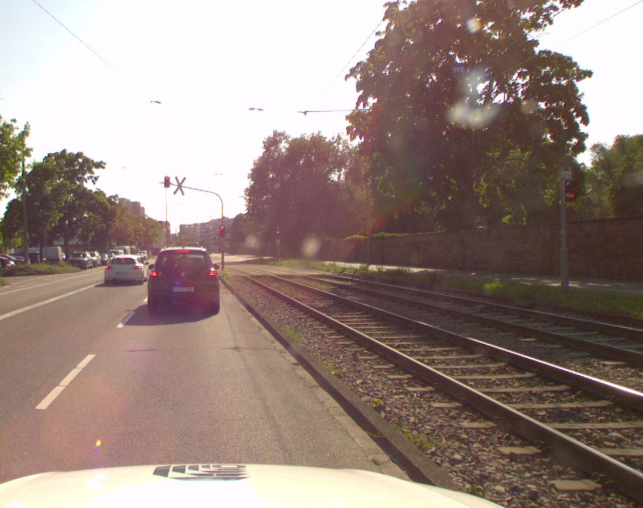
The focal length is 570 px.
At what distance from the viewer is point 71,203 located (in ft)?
185

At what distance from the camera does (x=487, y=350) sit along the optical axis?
359 inches

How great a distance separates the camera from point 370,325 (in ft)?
40.6

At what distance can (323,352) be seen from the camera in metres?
8.67

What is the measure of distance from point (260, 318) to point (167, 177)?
25.2m

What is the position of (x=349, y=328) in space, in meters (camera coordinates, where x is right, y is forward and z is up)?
(0.38, 10.68, -1.33)

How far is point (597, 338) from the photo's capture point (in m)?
10.8

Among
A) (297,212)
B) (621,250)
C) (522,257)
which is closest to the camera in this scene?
(621,250)

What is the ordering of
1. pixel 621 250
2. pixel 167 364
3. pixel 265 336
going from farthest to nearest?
1. pixel 621 250
2. pixel 265 336
3. pixel 167 364

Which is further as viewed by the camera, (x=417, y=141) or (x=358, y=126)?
(x=358, y=126)

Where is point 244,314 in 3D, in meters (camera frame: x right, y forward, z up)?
(-1.95, 13.64, -1.44)

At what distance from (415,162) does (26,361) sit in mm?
24084

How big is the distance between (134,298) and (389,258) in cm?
2786

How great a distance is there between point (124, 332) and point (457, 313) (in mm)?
7524

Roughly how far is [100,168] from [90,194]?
4.45 m

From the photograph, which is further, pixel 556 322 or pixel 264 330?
pixel 556 322

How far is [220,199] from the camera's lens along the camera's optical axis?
36846 millimetres

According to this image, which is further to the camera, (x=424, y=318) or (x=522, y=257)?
(x=522, y=257)

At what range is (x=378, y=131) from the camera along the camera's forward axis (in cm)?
3087

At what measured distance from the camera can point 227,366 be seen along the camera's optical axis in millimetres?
7325

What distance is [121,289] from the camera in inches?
836

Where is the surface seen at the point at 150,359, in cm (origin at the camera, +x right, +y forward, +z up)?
(-242, 758, -145)

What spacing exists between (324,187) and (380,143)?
44.2 meters
